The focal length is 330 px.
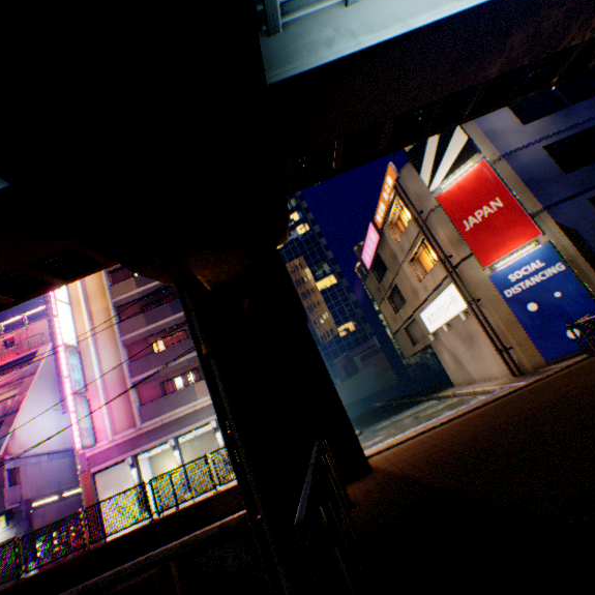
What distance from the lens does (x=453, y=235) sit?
16.4 meters

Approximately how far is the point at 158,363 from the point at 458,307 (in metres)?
19.3

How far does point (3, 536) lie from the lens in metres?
20.1

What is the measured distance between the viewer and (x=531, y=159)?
14699 millimetres

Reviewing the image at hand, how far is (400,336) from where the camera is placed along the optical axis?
29.8 metres

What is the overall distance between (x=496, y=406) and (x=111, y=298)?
24.8m

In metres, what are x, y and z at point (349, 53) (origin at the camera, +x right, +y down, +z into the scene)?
(1.01, -4.77, 6.53)

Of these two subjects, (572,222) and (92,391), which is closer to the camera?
(572,222)

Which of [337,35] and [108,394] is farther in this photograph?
[108,394]

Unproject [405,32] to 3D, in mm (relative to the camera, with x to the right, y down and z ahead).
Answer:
(2123, -5230, 6609)

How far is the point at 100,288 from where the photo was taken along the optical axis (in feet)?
82.6

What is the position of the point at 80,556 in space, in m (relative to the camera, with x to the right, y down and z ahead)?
(-6.92, 8.24, 10.40)

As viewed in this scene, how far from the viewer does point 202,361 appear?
993 centimetres

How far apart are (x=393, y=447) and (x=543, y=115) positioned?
17.2 metres

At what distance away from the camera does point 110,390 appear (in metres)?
22.6

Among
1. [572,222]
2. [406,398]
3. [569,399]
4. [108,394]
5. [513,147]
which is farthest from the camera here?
[406,398]

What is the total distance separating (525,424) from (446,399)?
44.5 ft

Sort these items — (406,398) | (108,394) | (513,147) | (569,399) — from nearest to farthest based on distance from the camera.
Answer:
(569,399) < (513,147) < (108,394) < (406,398)

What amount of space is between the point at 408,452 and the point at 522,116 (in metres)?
16.9

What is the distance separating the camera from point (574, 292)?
13241mm

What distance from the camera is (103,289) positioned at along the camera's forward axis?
989 inches

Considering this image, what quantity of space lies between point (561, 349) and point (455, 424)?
7531mm

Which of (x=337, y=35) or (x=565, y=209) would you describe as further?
(x=565, y=209)
